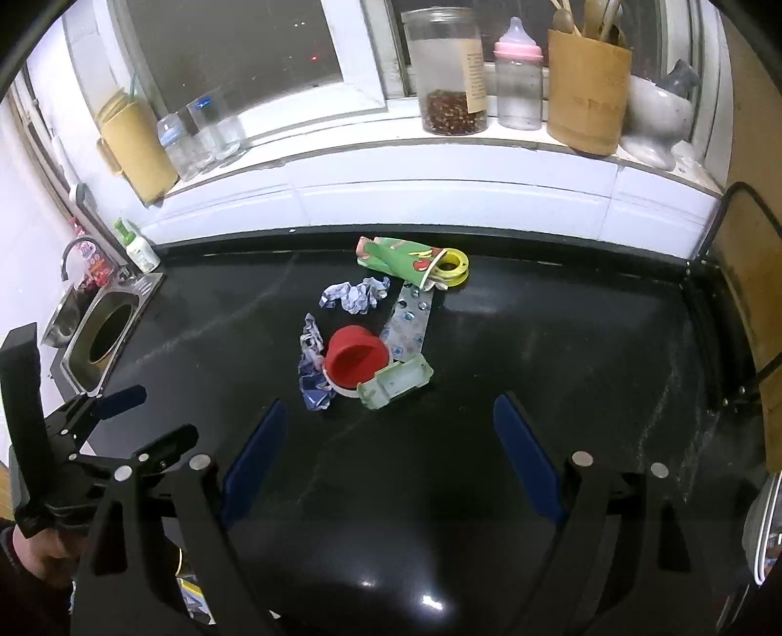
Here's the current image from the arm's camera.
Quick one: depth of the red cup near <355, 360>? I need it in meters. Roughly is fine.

0.31

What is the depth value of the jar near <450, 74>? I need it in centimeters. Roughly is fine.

24

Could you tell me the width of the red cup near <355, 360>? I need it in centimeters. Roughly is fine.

7

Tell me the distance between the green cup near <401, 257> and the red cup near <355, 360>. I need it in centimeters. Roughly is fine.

13

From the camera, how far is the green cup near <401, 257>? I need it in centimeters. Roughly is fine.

35

